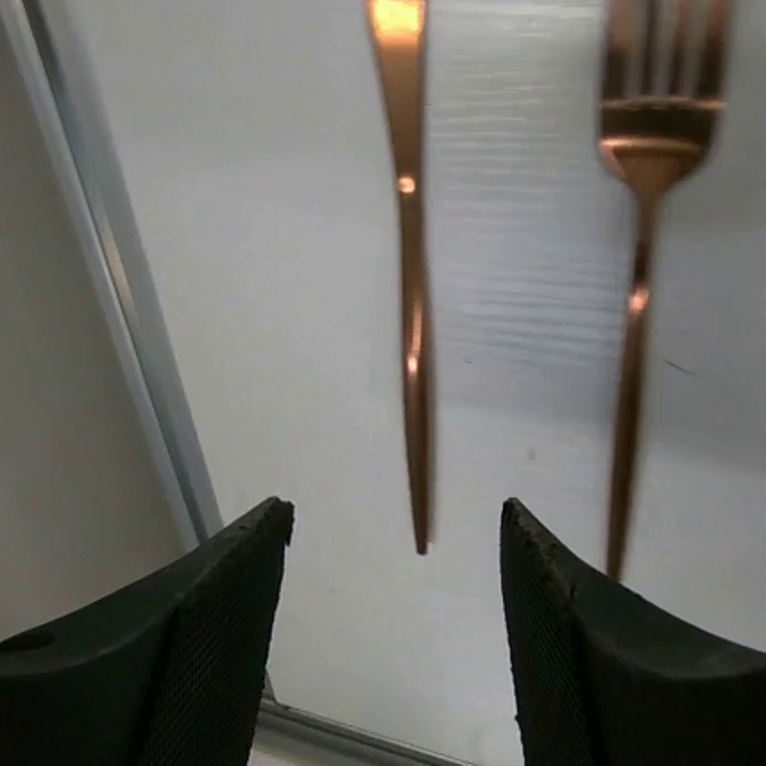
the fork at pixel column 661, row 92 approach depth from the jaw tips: 7.5 centimetres
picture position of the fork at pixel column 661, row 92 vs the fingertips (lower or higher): Higher
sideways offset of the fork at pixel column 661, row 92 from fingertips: Right by 6.0 centimetres
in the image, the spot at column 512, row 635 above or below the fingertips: Below
